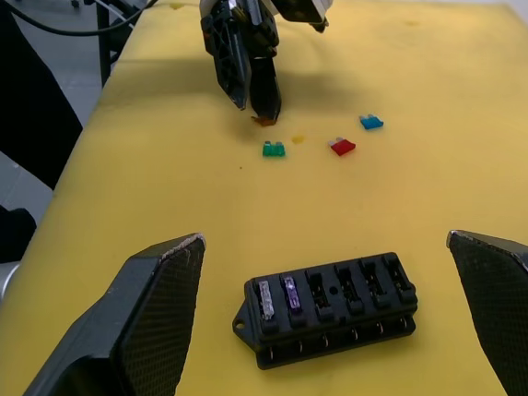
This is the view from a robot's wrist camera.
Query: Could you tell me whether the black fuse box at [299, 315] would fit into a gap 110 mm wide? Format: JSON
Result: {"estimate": true}
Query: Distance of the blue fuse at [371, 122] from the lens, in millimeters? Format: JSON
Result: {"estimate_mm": 343}
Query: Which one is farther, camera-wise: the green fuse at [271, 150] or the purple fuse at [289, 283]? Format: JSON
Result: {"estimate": "green fuse"}
